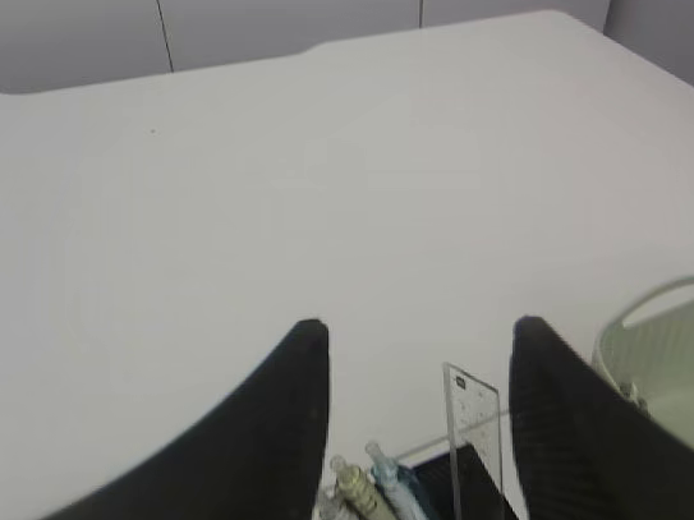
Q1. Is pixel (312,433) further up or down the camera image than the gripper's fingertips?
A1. down

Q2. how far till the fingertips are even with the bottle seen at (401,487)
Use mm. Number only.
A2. 91

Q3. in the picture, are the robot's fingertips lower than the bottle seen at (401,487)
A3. no

